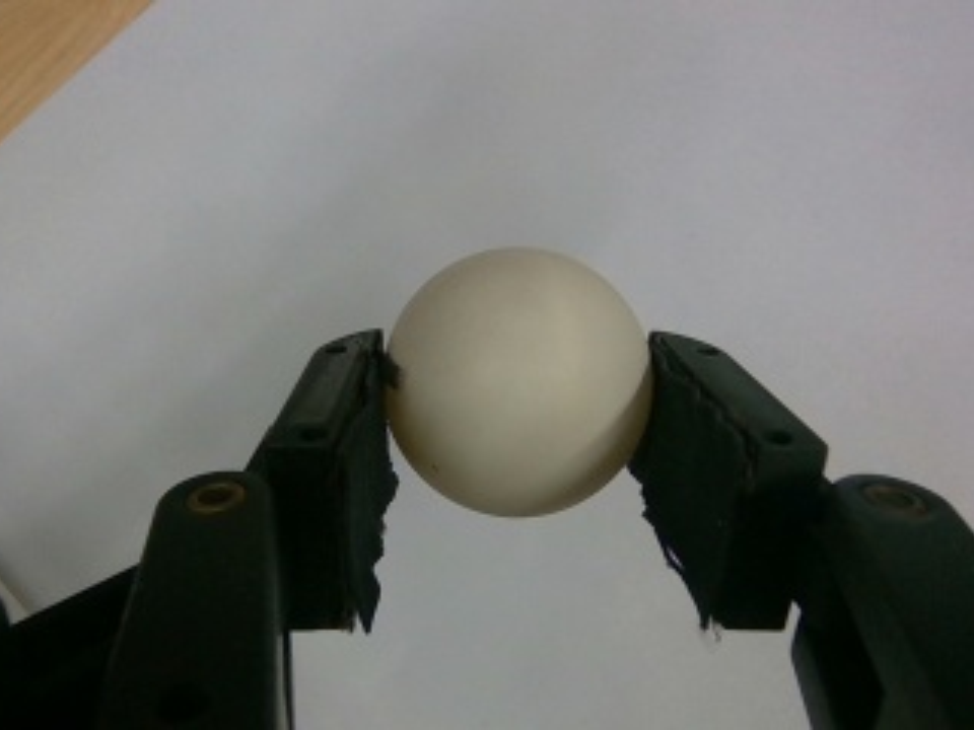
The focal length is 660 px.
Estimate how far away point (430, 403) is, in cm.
9.2
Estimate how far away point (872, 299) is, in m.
0.247
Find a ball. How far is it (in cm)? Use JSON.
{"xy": [500, 445], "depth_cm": 8.9}
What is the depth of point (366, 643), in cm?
23.4
